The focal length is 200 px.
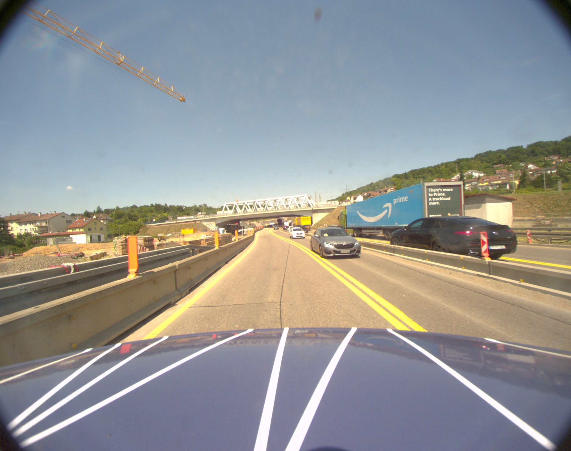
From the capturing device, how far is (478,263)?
514 cm

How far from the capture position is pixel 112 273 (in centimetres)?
378

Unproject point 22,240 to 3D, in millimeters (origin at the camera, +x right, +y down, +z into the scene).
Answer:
(-104971, 5116, 79748)

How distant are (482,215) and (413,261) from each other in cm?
2768

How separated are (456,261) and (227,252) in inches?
354

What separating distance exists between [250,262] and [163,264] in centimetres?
502

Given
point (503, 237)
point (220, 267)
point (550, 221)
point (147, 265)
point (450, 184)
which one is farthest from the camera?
point (550, 221)

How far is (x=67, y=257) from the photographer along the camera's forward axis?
21.4 metres

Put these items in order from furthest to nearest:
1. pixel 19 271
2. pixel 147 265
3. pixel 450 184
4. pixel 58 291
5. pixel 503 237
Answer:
1. pixel 19 271
2. pixel 450 184
3. pixel 503 237
4. pixel 147 265
5. pixel 58 291

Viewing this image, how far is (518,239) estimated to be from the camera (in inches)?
183

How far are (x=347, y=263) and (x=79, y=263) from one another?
80.3 feet

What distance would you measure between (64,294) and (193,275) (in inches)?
116

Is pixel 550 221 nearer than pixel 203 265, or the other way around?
pixel 203 265

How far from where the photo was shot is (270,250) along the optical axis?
1459cm

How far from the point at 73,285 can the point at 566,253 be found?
15.8 metres

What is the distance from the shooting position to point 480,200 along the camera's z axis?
26.1 m

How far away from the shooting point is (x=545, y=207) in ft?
168

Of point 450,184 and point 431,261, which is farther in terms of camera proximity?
point 450,184

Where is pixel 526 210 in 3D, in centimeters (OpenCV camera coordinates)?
(6255, -439, 5220)

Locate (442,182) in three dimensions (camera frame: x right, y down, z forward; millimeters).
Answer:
(9246, -2666, 11907)

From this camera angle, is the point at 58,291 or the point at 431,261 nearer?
the point at 58,291

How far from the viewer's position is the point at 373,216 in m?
19.2

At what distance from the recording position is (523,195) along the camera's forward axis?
188 feet
